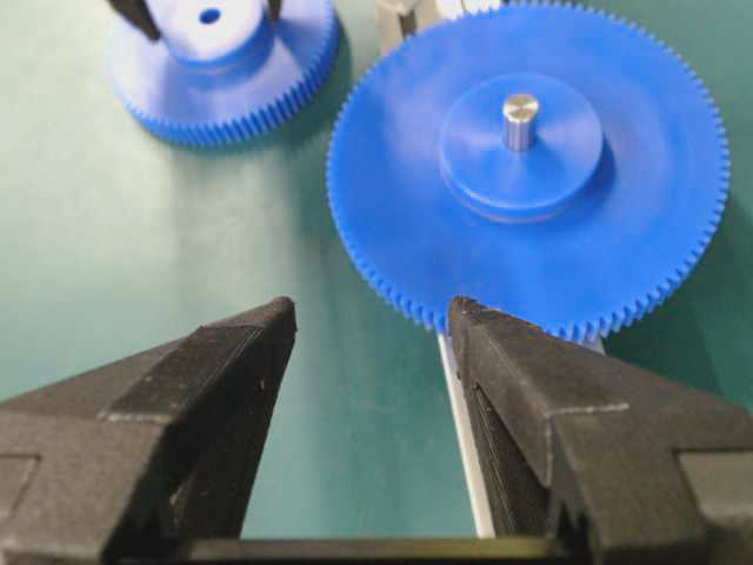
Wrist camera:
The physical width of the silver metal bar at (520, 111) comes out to 0.011 metres.
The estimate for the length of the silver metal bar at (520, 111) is 0.021 metres.
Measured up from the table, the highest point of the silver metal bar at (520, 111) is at 0.083 metres.
